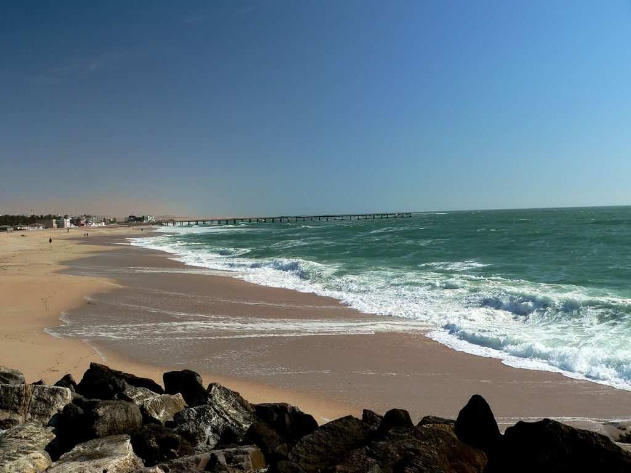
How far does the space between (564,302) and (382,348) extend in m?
5.68

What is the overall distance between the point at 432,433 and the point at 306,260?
20119 mm

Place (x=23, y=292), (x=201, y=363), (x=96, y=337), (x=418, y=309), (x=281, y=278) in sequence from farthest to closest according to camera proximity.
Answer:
1. (x=281, y=278)
2. (x=23, y=292)
3. (x=418, y=309)
4. (x=96, y=337)
5. (x=201, y=363)

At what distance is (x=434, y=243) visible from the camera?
32312mm

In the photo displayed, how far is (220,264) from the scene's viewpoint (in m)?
23.7

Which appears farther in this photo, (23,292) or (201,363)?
(23,292)

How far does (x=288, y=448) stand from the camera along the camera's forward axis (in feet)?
13.0

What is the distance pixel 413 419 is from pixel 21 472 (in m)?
3.99

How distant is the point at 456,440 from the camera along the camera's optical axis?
139 inches

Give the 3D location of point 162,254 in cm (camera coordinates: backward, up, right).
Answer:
(-2955, -119, -997)

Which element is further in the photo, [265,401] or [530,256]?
[530,256]

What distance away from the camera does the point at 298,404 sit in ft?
19.2

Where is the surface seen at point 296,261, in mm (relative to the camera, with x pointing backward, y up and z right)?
(-22031, -1217, -946)

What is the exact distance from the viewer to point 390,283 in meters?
15.3

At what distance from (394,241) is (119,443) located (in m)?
32.2

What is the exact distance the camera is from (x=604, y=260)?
20.0 metres

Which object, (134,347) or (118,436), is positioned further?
(134,347)

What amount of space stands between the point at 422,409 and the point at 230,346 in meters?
4.03

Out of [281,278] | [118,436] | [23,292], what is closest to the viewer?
[118,436]

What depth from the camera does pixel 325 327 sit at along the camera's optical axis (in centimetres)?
1002

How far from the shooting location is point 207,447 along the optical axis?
4.25m

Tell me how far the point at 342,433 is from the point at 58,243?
44.1m

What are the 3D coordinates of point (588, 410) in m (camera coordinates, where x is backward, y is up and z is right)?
(-5.64, -2.17, 3.41)
